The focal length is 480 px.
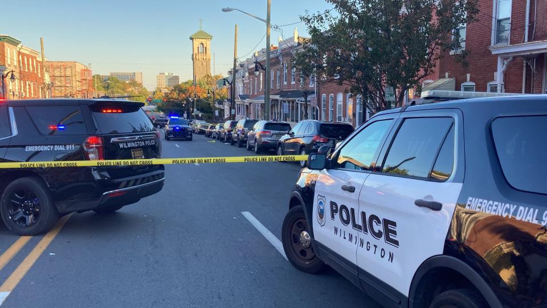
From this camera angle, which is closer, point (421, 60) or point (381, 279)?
point (381, 279)

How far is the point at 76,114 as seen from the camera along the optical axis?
7.00 metres

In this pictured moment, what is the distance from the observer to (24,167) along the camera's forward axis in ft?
22.3

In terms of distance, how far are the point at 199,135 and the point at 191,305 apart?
45198 mm

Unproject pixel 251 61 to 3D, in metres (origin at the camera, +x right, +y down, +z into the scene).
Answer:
(-2.67, -11.19, 58.56)

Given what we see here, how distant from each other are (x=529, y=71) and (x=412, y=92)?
6.36 meters

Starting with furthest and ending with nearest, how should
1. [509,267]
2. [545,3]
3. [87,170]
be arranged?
[545,3] > [87,170] > [509,267]

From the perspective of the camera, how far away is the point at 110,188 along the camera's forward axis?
6.95 metres

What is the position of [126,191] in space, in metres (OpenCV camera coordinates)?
(-2.18, 0.55, 7.14)

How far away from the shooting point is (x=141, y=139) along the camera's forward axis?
25.2 feet

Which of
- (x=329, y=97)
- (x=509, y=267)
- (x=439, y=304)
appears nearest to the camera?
(x=509, y=267)

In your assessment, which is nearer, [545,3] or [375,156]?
[375,156]

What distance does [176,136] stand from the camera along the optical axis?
34438 mm

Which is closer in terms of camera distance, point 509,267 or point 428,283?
point 509,267

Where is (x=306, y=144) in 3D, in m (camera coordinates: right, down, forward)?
(1.15, -0.32, 16.59)

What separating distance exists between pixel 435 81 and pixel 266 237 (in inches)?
572

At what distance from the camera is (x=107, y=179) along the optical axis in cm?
690

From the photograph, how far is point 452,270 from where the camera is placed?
3.00 meters

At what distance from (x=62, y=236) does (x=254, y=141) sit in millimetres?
17127

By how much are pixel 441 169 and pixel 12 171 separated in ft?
20.3

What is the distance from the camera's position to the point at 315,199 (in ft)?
16.4

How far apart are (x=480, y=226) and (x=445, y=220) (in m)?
0.27

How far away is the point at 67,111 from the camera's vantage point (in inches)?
276
